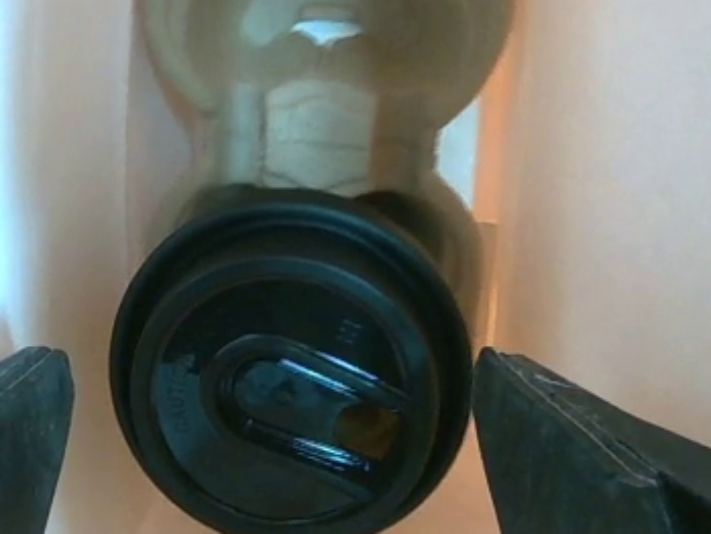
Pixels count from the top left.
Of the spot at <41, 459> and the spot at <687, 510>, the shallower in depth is the spot at <687, 510>.
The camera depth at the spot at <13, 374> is 0.124 meters.
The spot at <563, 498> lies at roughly 0.113 meters from the camera.
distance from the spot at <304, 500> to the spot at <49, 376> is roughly 0.053 meters
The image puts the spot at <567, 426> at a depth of 0.111 meters.
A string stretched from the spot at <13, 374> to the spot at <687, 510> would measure 0.096 meters.
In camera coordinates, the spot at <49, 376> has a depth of 0.138 meters.
